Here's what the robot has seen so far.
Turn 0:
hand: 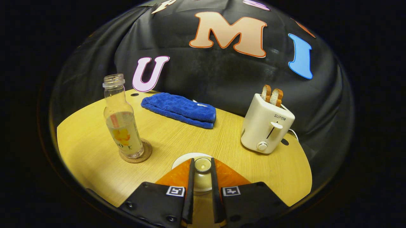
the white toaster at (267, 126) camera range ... 227 mm
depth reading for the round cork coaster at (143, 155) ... 191 mm
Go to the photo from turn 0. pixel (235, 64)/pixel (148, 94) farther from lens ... pixel (148, 94)
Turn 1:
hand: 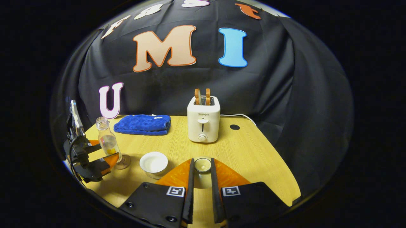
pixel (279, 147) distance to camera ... 590 mm
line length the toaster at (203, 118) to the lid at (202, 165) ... 228 mm
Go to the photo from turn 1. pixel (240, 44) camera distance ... 399 mm
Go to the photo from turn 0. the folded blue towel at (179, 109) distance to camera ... 386 mm
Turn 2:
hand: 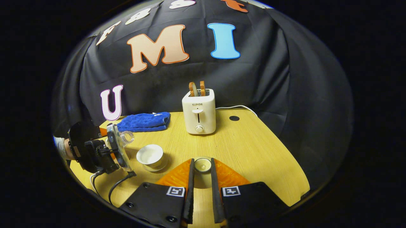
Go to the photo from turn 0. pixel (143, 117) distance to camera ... 344 mm
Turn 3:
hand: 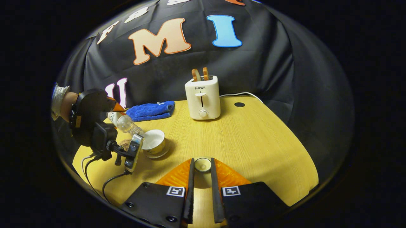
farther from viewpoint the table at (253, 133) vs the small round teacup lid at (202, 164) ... the table
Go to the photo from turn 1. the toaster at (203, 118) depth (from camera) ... 346 mm
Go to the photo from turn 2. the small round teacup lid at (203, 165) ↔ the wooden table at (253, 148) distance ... 247 mm
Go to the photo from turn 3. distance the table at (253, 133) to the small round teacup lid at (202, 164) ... 233 mm
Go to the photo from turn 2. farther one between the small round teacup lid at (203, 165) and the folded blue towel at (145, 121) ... the folded blue towel
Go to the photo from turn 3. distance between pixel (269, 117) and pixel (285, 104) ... 325 mm
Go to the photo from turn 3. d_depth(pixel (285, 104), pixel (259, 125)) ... 182 mm
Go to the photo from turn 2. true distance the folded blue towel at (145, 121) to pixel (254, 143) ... 536 mm
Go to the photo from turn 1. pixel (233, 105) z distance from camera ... 576 mm
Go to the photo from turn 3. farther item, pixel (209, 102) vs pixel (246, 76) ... pixel (246, 76)
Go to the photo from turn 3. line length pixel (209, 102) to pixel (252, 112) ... 210 mm
